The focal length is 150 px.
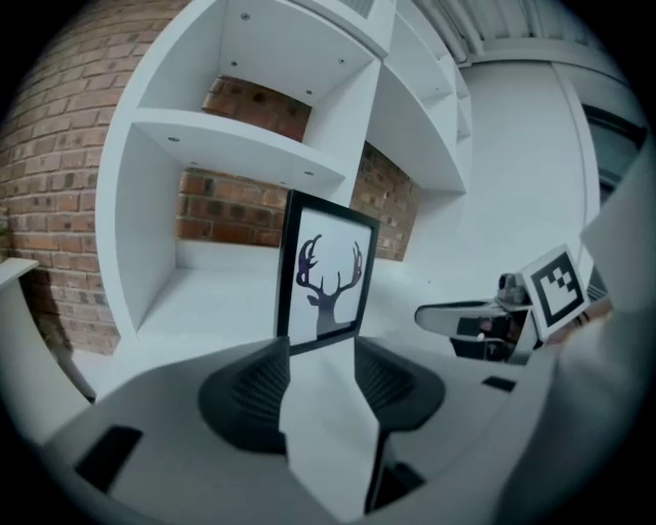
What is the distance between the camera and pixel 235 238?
1.338 ft

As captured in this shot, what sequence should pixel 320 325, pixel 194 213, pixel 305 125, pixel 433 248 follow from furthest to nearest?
1. pixel 433 248
2. pixel 305 125
3. pixel 194 213
4. pixel 320 325

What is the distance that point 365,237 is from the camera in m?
0.227

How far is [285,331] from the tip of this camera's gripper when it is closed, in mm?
92

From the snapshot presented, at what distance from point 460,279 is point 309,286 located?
0.758 metres

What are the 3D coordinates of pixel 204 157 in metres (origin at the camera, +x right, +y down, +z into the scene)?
(-0.188, -0.163, 0.173)

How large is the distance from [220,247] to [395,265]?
742 mm

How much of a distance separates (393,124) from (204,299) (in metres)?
0.609

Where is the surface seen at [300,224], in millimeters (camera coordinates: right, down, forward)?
(-28, -43, 164)

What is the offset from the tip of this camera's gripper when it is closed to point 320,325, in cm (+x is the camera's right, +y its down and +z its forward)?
(-1.7, 3.4, 9.7)

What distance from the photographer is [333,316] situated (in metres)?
0.218

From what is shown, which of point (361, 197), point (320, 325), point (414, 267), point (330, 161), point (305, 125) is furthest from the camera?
point (414, 267)

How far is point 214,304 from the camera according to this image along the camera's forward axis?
224 mm

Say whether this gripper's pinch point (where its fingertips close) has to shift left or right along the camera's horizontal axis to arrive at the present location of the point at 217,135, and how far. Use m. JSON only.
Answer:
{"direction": "left", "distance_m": 0.118}

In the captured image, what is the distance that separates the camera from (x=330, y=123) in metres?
0.230

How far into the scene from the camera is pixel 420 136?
335 mm

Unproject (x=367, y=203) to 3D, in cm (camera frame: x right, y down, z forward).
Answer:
(18.0, -26.4, 64.7)

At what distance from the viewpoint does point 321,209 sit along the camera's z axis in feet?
0.571

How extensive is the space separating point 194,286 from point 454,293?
93.8 centimetres

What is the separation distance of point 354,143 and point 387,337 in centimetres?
33.0

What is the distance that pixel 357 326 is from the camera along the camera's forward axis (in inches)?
9.97

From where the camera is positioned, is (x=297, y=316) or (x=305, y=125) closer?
(x=297, y=316)

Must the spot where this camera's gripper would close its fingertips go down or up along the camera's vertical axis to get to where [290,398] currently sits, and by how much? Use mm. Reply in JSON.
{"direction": "down", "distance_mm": 87}

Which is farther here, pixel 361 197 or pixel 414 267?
pixel 414 267

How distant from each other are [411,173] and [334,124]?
553mm

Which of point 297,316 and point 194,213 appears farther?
point 194,213

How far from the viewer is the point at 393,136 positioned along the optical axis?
0.384m
